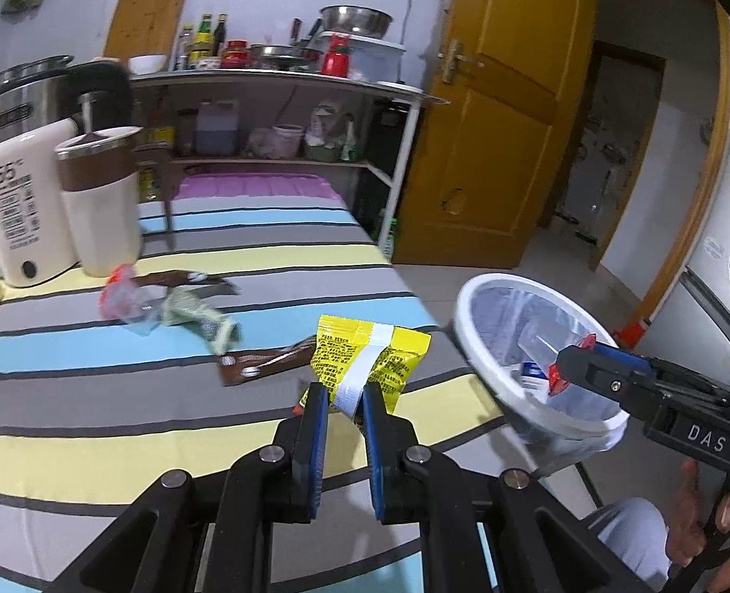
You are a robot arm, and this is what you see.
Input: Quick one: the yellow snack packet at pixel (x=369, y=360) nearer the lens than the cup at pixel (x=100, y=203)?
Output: Yes.
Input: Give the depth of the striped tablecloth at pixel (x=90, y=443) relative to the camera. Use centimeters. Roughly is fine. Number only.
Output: 12
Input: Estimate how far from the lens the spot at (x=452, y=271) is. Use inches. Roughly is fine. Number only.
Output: 59
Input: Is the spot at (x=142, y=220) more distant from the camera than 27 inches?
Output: No.
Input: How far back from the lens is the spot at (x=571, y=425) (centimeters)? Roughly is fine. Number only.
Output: 21
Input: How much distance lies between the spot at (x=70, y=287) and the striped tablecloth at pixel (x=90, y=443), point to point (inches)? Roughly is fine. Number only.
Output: 7
